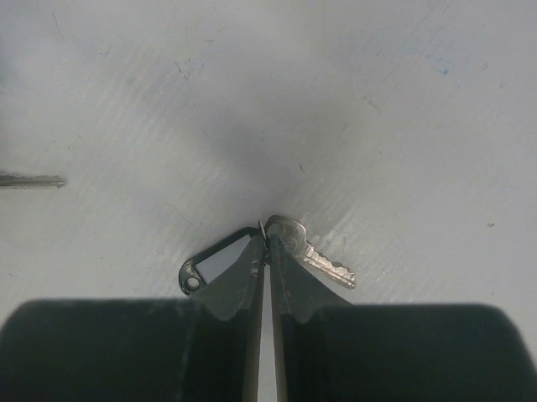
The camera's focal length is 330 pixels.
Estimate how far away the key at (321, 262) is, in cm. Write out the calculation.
True span ≈ 5.2 cm
Endpoints: (271, 218), (351, 288)
Apparent span = √((351 − 271)² + (288 − 218)²) = 106 px
Distance = focal length × true span ÷ apparent span = 330 × 5.2 ÷ 106 = 16.2 cm
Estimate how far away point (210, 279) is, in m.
0.16
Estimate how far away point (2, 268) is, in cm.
15.2
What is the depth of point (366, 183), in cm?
15.3
